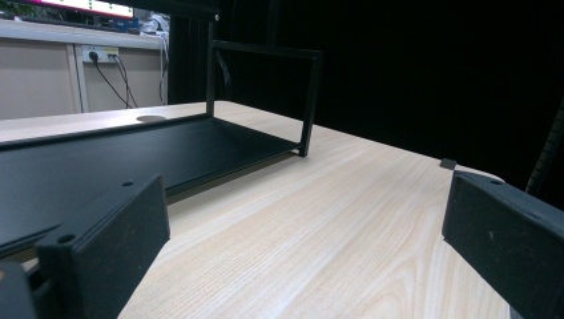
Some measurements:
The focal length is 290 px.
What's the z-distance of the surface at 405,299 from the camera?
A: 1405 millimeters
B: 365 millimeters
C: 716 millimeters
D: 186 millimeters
D
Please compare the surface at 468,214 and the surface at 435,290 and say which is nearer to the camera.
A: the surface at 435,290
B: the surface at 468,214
B
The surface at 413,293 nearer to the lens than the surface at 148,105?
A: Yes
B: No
A
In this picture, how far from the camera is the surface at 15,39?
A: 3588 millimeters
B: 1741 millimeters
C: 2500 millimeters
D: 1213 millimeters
D
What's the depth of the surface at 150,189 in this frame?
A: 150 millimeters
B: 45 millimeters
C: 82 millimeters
C
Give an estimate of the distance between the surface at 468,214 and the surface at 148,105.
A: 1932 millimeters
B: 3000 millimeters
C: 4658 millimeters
A
